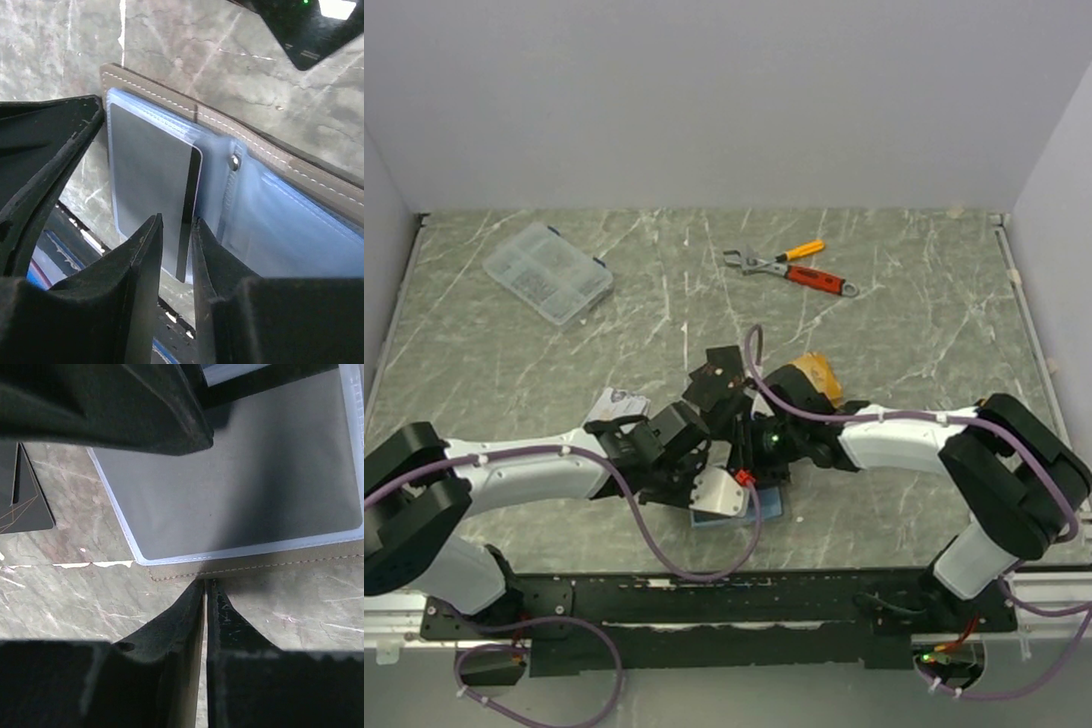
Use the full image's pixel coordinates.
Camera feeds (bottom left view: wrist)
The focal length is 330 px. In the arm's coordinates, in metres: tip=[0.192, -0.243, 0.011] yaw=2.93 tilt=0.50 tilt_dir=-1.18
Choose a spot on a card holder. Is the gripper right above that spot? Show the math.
Card holder: pixel (263, 563)
Going straight down, the gripper lands at: (208, 582)
Error right in the image ≈ 0.025 m
Error up in the image ≈ 0.019 m
Image right, in the arm's axes = (cos(yaw), sin(yaw)) = (cos(2.93), sin(2.93)) = (-0.978, 0.210)
Image up, in the arm's axes = (-sin(yaw), cos(yaw)) = (-0.210, -0.978)
Move = error right × image right + error up × image up = 0.025 × (-0.978, 0.210) + 0.019 × (-0.210, -0.978) = (-0.028, -0.013) m
New position = tip + move = (0.192, -0.243) + (-0.028, -0.013) = (0.164, -0.256) m
Length of the move = √((-0.028)² + (-0.013)²) = 0.031 m
Lined up (within 0.02 m)? 0.031 ≥ 0.02, so no
